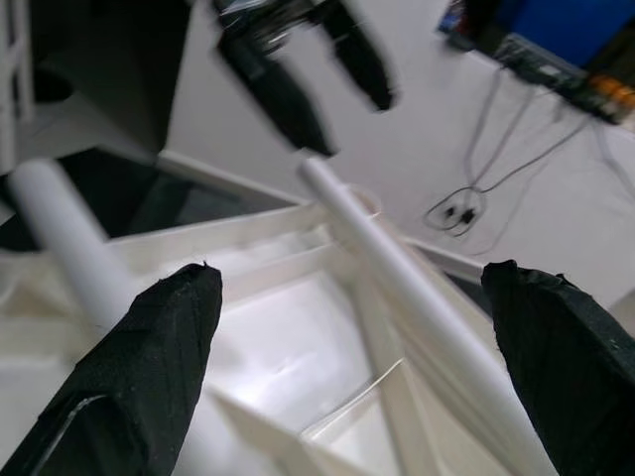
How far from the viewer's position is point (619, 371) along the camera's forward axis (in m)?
0.063

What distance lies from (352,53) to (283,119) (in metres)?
0.099

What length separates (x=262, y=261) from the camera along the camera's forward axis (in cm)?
34.1

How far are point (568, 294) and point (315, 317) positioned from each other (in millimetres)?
241

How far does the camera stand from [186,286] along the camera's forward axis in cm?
8.4

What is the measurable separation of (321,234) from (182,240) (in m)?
0.143

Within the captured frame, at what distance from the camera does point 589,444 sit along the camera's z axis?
6.8 cm

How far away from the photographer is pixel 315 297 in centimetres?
32.5

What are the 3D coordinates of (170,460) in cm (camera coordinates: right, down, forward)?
(-2.8, 4.3, 7.5)

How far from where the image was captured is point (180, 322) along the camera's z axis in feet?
0.256

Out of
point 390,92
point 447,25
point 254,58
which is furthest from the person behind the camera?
point 447,25

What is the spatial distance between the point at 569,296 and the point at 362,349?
0.234 meters

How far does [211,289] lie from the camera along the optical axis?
0.097 metres

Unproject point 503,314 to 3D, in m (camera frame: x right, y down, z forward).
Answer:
(0.044, 0.019, 0.095)

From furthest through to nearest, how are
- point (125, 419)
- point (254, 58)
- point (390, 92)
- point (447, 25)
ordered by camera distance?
point (447, 25), point (390, 92), point (254, 58), point (125, 419)

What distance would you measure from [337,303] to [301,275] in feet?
0.127

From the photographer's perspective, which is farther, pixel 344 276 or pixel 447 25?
pixel 447 25

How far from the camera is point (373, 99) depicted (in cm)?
29.0

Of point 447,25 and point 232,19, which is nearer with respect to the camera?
point 232,19

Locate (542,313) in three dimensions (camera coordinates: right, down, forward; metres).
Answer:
(0.045, 0.016, 0.080)

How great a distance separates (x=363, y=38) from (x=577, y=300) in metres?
0.241

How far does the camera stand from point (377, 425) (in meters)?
0.251
